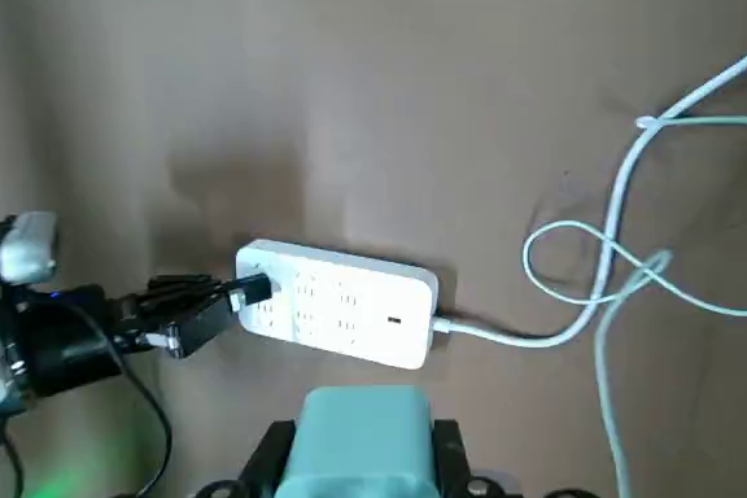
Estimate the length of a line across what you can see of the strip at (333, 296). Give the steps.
Physical size ~ 9.1 cm
Edges: (324, 349), (342, 253)
Size in the image = sqrt((342 - 324)**2 + (349 - 253)**2) = 98 px
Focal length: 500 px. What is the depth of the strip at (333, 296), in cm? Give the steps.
Depth = focal length * physical size / size in the image = 500 * 9.1 / 98 = 46.4 cm
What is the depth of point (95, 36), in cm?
44.3
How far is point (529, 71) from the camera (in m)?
0.361
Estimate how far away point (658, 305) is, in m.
0.395
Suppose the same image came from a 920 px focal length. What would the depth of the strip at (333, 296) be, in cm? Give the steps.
Depth = focal length * physical size / size in the image = 920 * 9.1 / 98 = 85.4 cm
